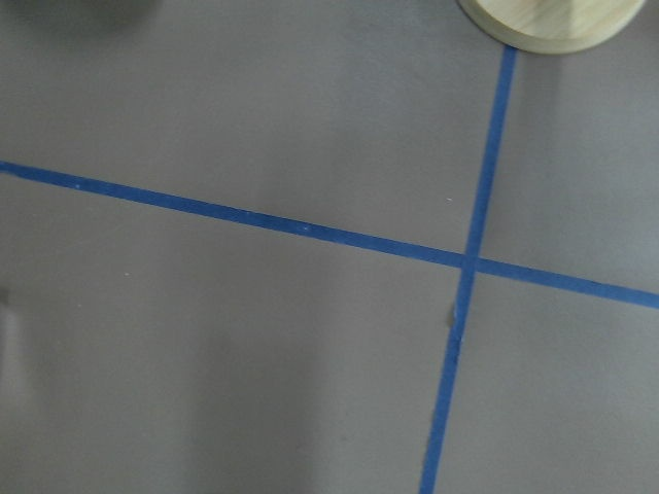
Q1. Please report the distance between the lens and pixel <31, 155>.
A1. 350 millimeters.

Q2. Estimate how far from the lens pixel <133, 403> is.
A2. 340 millimeters.

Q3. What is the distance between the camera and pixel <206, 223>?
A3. 344 millimeters.

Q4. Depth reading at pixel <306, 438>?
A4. 335 millimeters.

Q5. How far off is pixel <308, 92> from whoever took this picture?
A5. 345 millimeters.

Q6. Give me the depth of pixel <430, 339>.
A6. 334 millimeters.

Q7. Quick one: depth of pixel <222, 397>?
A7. 338 millimeters.

